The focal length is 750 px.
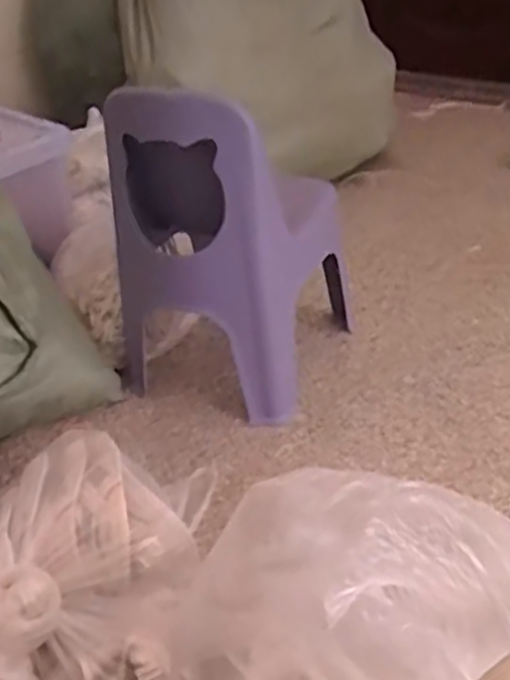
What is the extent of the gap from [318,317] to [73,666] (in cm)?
93.6

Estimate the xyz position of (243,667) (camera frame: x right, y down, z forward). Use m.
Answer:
(-0.011, 0.304, 0.686)

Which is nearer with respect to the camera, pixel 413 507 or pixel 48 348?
pixel 413 507

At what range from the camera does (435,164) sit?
2132mm

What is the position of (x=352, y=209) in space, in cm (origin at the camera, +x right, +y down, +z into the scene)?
(25.2, -33.5, 194.0)

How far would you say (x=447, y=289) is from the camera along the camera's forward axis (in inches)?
64.86

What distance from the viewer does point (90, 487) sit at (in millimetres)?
900

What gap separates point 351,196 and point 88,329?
90.2cm

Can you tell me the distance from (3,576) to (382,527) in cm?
42.5

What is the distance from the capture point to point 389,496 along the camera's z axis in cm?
65.1

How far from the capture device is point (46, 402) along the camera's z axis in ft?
4.332

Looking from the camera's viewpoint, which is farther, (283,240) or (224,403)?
(224,403)

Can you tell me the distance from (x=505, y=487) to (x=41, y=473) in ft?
2.315

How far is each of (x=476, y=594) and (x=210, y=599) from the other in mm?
229

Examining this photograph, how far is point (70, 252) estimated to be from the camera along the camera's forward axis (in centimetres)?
151.7

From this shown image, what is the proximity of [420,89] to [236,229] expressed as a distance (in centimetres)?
169.2

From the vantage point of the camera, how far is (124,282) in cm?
129.1

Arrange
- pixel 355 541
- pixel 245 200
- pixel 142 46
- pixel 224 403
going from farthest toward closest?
pixel 142 46 → pixel 224 403 → pixel 245 200 → pixel 355 541

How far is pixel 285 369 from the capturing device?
131.7cm

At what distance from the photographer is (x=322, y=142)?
199.8cm

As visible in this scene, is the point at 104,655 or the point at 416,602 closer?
the point at 416,602

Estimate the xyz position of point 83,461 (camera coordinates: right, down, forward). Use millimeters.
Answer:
(-214, 151, 923)

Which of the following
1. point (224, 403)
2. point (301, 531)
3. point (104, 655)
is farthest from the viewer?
point (224, 403)
